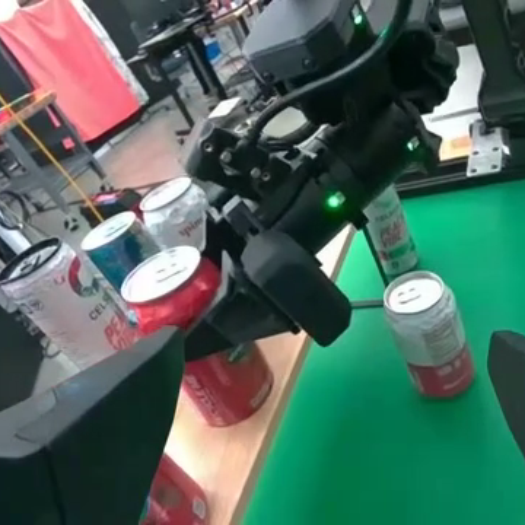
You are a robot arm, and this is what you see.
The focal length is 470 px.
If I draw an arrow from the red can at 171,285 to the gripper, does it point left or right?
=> right
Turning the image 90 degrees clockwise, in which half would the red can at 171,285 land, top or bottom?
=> top
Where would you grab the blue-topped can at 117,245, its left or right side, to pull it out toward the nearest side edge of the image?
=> left
